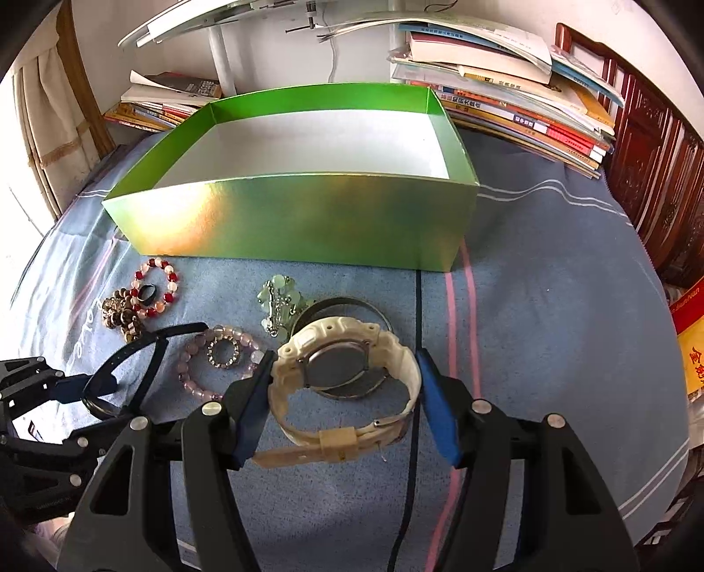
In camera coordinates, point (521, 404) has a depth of 0.122 m.
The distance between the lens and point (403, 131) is 0.274 m.
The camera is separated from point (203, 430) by 0.060 m.
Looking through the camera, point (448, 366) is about 0.141 m away.
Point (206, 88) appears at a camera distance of 0.399 m.
